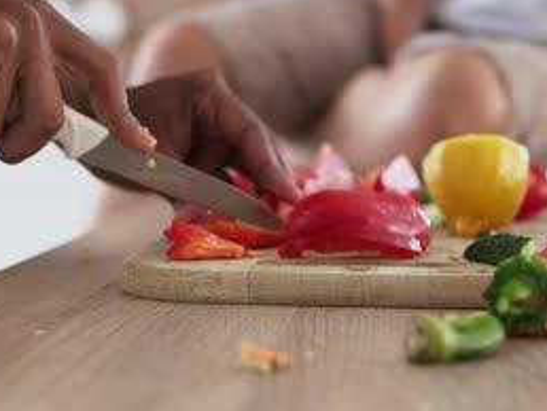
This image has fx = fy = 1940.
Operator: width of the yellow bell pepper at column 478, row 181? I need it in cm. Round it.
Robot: 7 cm
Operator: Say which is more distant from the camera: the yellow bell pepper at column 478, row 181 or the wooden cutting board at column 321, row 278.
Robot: the yellow bell pepper
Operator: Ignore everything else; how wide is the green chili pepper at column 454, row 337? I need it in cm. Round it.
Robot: 2 cm
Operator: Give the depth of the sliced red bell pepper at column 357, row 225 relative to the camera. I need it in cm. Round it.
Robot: 125 cm
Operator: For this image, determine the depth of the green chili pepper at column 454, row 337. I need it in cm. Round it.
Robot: 104 cm
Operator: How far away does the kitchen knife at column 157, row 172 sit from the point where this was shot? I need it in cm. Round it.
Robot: 129 cm
